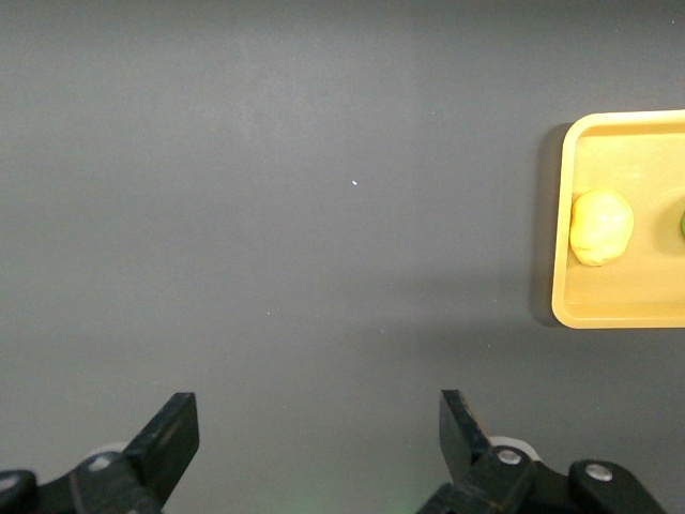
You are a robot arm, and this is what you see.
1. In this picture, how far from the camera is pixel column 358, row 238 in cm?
54.9
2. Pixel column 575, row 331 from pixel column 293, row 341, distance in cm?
38.5
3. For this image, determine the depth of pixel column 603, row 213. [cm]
47.6
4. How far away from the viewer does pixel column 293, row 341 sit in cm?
58.4
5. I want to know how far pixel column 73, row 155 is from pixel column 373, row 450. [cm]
58.7
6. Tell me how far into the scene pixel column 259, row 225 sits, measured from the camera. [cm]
55.3
